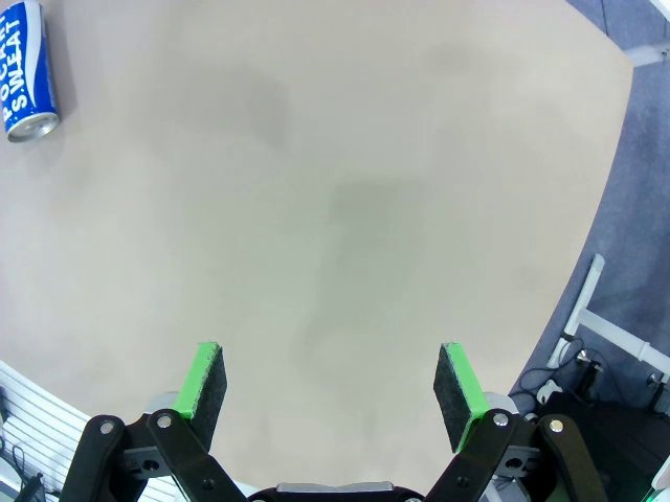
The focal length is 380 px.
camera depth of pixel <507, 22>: 11.4 in.
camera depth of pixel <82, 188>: 11.3 in.
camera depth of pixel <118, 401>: 12.9 in.
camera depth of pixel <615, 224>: 52.4 in.
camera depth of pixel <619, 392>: 58.9 in.
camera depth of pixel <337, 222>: 12.5 in.
